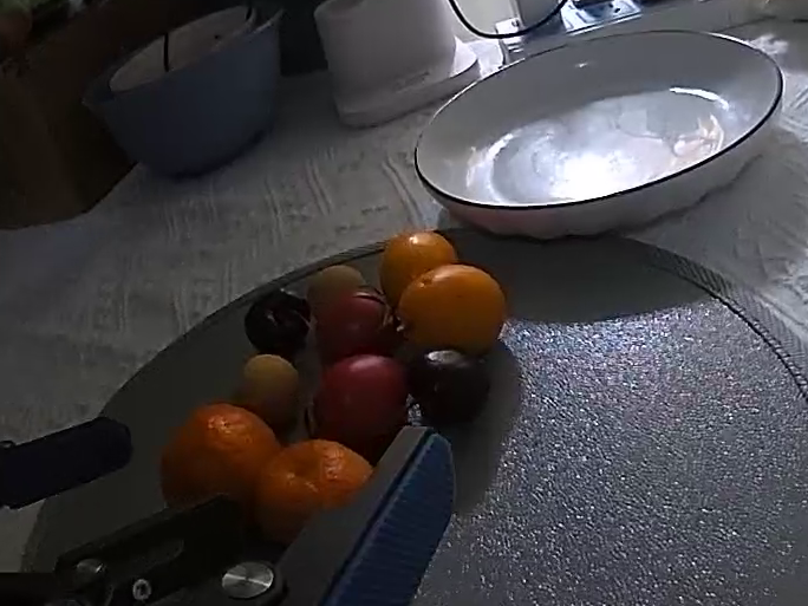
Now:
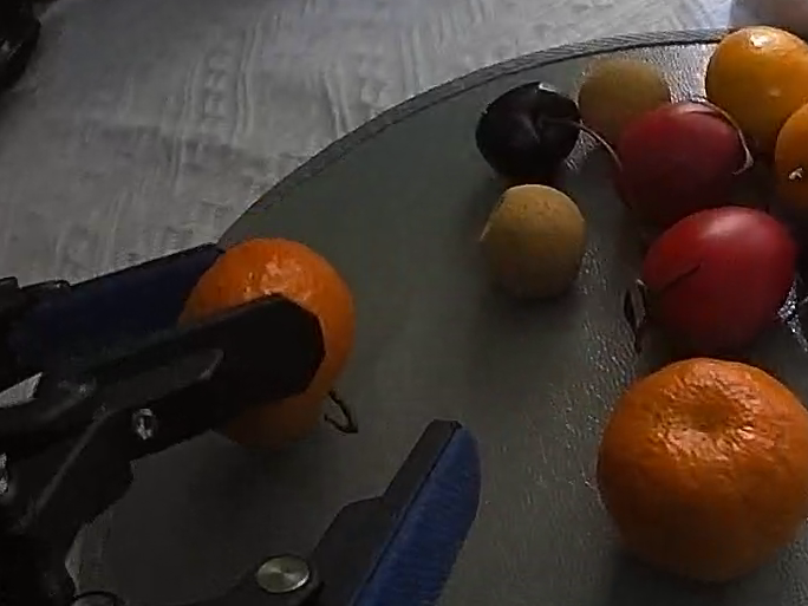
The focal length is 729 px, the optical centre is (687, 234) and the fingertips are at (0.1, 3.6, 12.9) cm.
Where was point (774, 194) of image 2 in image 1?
[413, 345]
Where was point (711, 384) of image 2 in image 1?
[314, 451]
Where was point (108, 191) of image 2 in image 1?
[39, 382]
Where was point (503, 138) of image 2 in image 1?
[261, 330]
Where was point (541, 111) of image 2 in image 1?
[280, 308]
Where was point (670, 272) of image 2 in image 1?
[324, 397]
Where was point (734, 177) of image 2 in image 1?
[383, 337]
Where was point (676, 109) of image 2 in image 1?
[345, 296]
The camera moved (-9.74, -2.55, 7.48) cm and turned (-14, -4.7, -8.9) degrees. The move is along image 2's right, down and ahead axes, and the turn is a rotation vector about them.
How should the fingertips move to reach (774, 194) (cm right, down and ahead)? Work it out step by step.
In image 1: (413, 345)
Lens distortion: too large to triangulate
Depth ≈ 17.6 cm
Right of the camera = (x - centre x) · depth / focal length = (774 - 687) · 17.6 / 729 = 2.1 cm
Down from the camera = (y - centre y) · depth / focal length = (194 - 234) · 17.6 / 729 = -1.0 cm
From the fingertips = (right, down, depth) - fingertips = (2.1, -1.0, 17.6) - (0.1, 3.6, 12.9) = (2.0, -4.6, 4.7) cm
If I closed now, would that point be between the fingertips? no
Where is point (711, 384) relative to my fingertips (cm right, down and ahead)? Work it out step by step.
In image 1: (314, 451)
Lens distortion: too large to triangulate
Depth ≈ 11.9 cm
Right of the camera = (x - centre x) · depth / focal length = (711 - 687) · 11.9 / 729 = 0.4 cm
Down from the camera = (y - centre y) · depth / focal length = (384 - 234) · 11.9 / 729 = 2.4 cm
From the fingertips = (right, down, depth) - fingertips = (0.4, 2.4, 11.9) - (0.1, 3.6, 12.9) = (0.3, -1.2, -1.0) cm
If I closed now, would that point be between the fingertips? maybe
